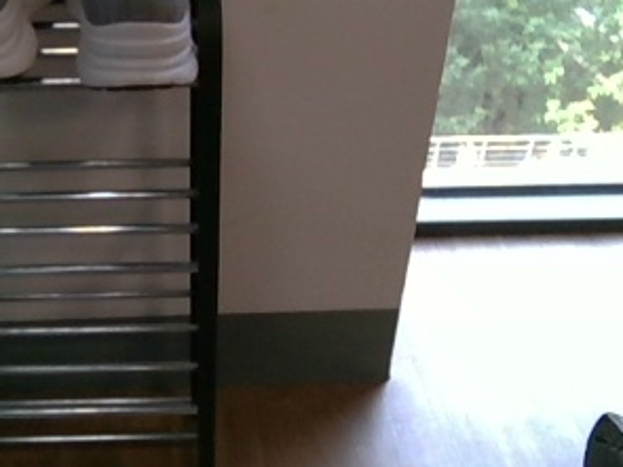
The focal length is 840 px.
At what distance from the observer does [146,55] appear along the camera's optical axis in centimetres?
49.3

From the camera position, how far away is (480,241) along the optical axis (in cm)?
135.2

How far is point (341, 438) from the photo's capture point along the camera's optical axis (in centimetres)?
96.8

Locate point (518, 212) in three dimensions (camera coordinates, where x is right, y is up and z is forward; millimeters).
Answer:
(326, 34, 1423)

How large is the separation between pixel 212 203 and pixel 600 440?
0.494 metres

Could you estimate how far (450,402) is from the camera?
3.413ft

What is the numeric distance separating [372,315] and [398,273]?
95mm

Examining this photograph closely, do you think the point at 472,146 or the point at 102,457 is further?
the point at 472,146

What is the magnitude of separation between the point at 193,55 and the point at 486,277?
0.834 m

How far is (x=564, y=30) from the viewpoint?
137.9cm

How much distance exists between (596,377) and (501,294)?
180mm

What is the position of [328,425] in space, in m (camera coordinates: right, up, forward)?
(0.018, -0.221, 0.981)

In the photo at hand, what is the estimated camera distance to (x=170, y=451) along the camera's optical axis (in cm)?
92.1

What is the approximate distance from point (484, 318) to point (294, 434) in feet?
1.151

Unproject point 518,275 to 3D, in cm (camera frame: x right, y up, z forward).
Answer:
(29.4, -6.1, 128.0)

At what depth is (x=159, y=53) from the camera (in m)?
0.495

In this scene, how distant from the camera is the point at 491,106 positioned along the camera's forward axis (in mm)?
1434

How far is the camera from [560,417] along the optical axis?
1039mm

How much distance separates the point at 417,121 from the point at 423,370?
15.98 inches
